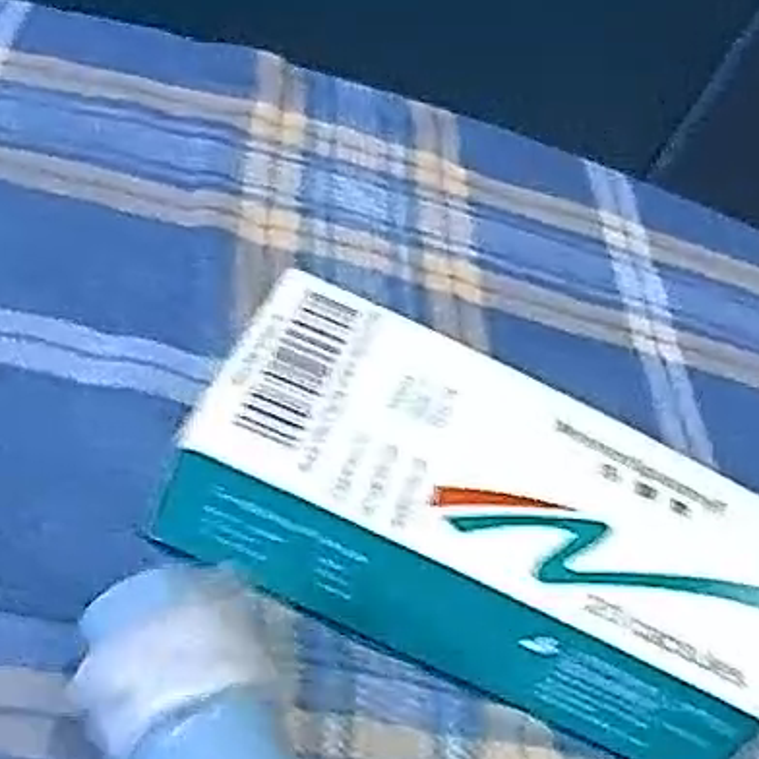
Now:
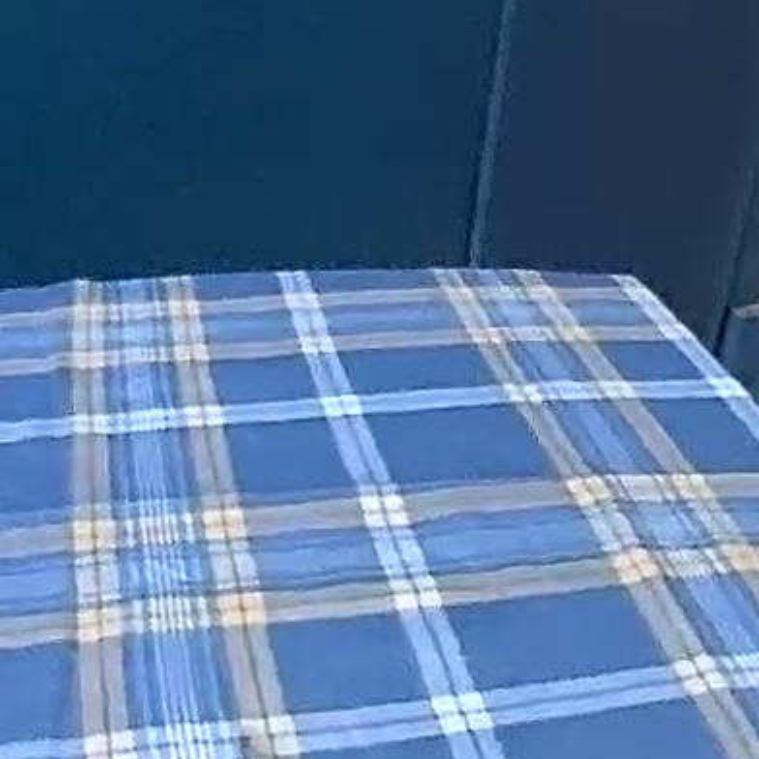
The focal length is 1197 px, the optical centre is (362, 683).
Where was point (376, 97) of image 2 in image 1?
out of view
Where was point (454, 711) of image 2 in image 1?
out of view
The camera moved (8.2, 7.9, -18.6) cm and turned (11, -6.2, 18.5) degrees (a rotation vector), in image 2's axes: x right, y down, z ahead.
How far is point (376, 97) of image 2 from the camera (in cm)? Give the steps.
Same point in image 1: out of view, so can't triangulate
Depth ≈ 75.0 cm
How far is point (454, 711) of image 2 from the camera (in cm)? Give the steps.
Same point in image 1: out of view, so can't triangulate
Depth ≈ 29.0 cm
